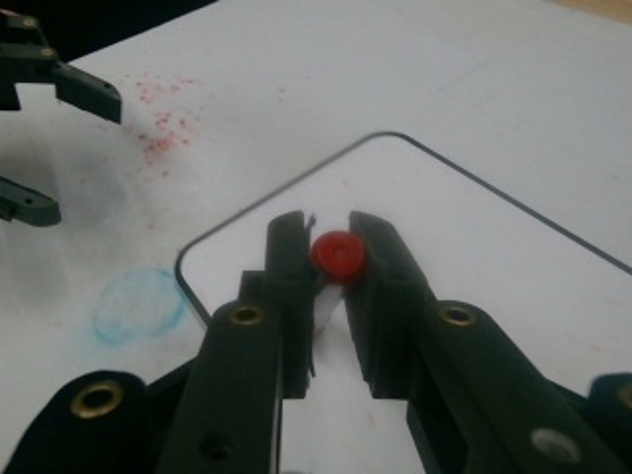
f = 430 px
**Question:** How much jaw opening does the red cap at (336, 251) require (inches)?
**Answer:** 0.4

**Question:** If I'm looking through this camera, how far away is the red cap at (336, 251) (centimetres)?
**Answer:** 9.0

